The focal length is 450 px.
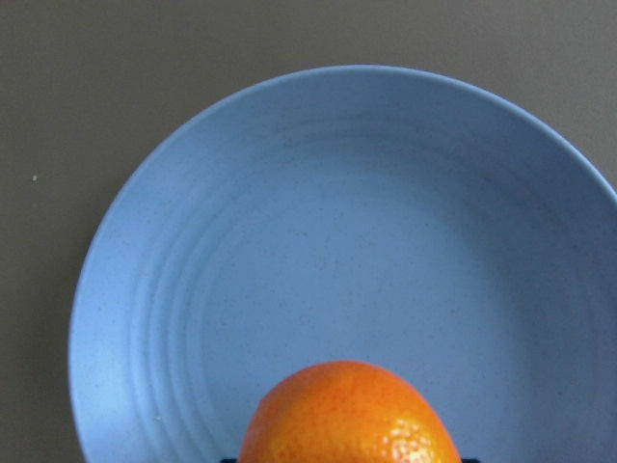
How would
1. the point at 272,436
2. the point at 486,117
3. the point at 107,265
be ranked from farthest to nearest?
the point at 107,265
the point at 486,117
the point at 272,436

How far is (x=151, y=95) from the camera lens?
0.214 m

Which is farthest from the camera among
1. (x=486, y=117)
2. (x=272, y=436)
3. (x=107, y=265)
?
(x=107, y=265)

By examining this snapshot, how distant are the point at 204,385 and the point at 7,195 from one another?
13.8 centimetres

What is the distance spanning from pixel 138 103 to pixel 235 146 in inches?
2.43

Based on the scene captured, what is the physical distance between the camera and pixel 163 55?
0.213 m

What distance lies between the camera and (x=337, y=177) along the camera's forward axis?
0.196 m

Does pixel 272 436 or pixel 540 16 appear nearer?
pixel 272 436

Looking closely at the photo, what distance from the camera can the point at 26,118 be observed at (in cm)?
22.3

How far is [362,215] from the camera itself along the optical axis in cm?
19.6

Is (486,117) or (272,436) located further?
(486,117)

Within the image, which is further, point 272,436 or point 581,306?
point 581,306

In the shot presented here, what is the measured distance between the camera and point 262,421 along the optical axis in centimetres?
12.2

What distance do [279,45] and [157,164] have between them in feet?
0.259

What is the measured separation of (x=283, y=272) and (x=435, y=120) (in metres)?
0.091

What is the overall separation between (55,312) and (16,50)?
13.3cm

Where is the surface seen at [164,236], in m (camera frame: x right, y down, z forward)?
(-0.065, 0.003, 0.198)

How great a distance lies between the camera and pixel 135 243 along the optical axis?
192mm

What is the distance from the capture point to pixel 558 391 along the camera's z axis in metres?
0.179

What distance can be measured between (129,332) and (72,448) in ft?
0.242

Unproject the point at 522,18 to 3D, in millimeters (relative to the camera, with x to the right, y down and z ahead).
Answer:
(91, -90, 190)

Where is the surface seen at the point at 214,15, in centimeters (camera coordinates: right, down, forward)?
(-4.5, -10.1, 21.0)

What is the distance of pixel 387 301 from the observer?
0.193 metres
